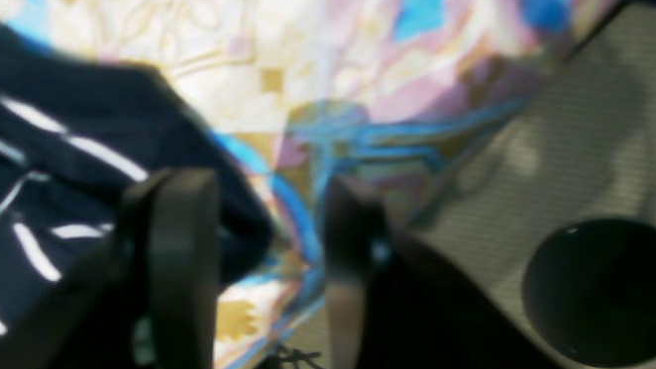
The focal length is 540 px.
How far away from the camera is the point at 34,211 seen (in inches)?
6.96

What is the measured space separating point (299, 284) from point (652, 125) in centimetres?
82.8

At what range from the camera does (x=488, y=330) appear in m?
0.07

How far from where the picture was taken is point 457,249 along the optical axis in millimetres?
878

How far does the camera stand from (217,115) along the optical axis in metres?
0.17

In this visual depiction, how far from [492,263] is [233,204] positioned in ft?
2.50

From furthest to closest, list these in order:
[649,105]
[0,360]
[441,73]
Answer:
[649,105] → [441,73] → [0,360]

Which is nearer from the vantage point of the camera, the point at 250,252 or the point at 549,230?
the point at 250,252

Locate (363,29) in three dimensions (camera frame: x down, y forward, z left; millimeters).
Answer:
(-44, 164, -9)

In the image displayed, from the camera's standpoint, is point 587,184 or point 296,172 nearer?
point 296,172

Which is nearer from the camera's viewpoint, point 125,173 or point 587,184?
point 125,173

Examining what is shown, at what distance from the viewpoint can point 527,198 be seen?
0.87m

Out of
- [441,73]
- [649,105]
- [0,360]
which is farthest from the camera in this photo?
[649,105]

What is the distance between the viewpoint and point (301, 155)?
16.6cm

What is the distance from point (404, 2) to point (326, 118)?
0.125 feet

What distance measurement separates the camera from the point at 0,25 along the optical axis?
185mm

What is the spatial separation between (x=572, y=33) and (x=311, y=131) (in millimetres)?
75

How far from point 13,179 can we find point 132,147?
4.9 centimetres

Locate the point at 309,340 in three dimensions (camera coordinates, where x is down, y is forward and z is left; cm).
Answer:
(27.1, 92.0, 3.3)

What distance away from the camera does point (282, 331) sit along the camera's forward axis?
177mm

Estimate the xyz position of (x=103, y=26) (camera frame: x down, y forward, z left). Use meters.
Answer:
(-0.052, 0.178, 0.075)

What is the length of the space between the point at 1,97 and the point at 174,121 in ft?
0.21

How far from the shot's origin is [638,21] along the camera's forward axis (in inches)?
33.70
